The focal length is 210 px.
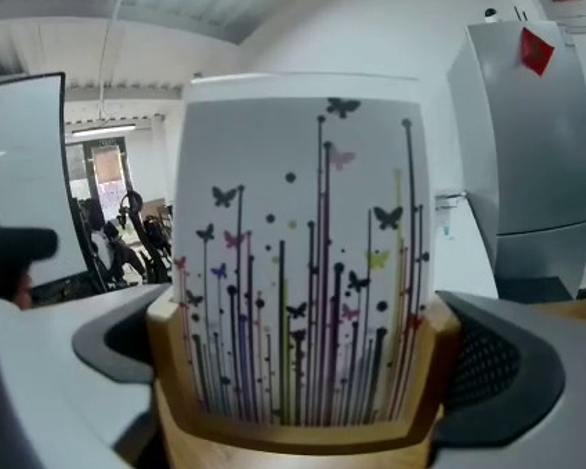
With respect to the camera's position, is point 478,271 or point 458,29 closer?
point 478,271

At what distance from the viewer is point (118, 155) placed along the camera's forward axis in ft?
10.36

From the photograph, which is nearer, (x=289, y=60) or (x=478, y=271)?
(x=478, y=271)

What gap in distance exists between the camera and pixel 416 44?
33.42 inches

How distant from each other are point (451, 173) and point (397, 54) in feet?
2.83

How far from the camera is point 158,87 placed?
2.41m

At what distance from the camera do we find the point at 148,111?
3.04 m

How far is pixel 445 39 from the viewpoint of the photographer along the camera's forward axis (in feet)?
2.39

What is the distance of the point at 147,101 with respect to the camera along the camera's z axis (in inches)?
95.43

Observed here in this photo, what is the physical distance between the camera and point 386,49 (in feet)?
3.19

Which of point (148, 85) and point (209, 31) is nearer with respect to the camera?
point (209, 31)

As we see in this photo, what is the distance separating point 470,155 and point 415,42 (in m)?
0.83

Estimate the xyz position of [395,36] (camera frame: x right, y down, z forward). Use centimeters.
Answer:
(68.9, -126.7, 89.4)

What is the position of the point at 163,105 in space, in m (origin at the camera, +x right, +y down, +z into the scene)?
(-2.417, -2.239, 2.992)

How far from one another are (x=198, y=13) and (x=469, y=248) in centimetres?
271.0

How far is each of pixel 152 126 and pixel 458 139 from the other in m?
4.58

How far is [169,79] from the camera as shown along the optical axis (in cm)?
229.5

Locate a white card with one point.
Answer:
(304,245)

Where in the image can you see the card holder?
(295, 430)
